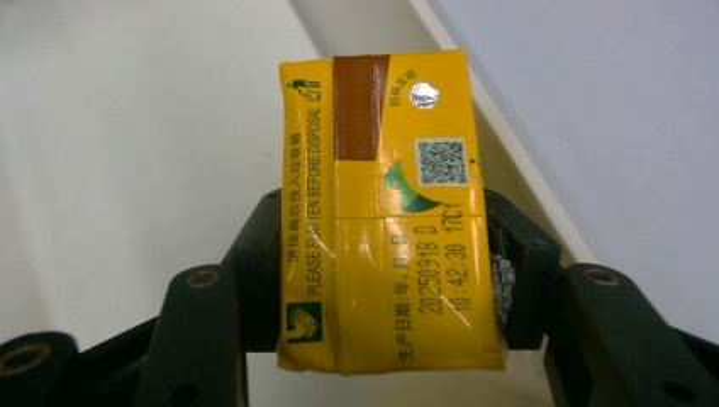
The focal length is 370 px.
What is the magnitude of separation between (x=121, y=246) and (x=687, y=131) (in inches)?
11.41

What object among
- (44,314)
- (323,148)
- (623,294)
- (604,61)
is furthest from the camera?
(604,61)

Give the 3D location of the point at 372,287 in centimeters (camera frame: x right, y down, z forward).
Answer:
(0.3, 2.0, 8.8)

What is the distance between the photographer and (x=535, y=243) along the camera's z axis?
2.90 inches

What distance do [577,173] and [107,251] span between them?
233mm

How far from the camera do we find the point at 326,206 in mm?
78

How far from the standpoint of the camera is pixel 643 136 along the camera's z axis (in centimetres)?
18.9

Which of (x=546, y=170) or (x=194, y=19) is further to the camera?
(x=194, y=19)

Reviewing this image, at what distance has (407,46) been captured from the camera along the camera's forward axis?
206 millimetres

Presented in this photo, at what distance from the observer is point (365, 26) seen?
207mm

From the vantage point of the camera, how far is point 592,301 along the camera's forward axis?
0.064 m

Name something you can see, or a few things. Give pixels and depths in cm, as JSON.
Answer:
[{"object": "carton", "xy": [385, 211], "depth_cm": 9.2}]

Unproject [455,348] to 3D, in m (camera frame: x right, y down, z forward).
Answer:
(0.021, 0.031, 0.079)

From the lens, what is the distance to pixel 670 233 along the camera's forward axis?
176mm

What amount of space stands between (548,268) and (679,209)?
15.9cm

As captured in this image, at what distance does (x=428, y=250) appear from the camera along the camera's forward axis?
9.0cm

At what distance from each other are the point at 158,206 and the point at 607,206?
0.221 m

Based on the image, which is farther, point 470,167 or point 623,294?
point 470,167
